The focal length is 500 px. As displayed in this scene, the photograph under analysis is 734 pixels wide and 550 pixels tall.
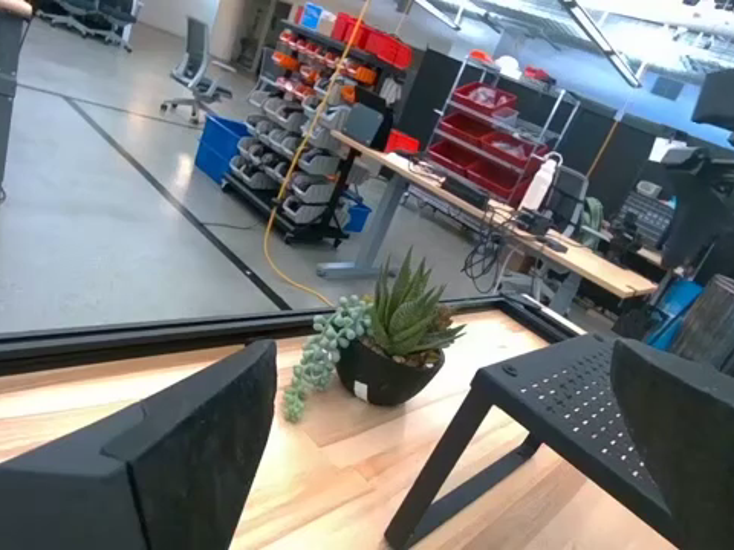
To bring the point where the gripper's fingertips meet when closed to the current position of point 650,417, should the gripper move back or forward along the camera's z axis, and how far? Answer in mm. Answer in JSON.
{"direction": "back", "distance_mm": 19}

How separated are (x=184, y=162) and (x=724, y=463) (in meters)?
4.270

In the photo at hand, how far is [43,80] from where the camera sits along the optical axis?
4.200 meters

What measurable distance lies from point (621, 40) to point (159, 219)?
168.83 inches

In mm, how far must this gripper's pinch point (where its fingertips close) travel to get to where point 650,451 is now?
42

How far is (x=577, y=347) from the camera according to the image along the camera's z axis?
0.342 metres

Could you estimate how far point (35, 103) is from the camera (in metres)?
3.885

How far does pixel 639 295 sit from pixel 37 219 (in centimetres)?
285.3

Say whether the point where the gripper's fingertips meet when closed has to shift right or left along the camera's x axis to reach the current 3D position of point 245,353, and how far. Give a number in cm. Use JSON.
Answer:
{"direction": "left", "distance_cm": 4.2}

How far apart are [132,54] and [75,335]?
6.375 meters

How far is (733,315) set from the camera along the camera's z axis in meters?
0.277

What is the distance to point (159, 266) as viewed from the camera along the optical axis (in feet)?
7.866

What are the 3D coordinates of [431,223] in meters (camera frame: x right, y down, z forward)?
(0.612, -0.478, 4.596)

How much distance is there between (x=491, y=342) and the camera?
2.236 feet

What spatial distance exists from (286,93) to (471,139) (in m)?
1.603

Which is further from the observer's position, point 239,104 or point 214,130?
point 239,104

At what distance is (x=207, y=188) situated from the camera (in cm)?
361.5

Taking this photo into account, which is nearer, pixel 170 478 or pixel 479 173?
pixel 170 478

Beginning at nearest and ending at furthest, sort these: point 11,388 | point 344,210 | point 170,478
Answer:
point 170,478, point 11,388, point 344,210

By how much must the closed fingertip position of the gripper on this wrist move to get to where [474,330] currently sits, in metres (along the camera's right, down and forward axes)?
(0.138, 0.061, 0.598)

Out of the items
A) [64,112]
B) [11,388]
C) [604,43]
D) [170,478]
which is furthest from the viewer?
[604,43]

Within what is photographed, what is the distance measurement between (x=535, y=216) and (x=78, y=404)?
230.3 cm

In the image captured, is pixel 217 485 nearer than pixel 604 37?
Yes

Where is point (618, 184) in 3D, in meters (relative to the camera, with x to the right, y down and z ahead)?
(2.128, -0.771, 4.023)

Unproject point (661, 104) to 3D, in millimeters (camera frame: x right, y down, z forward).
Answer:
(2656, -1542, 4253)

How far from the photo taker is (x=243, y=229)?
3179mm

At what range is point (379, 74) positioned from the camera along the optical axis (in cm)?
288.5
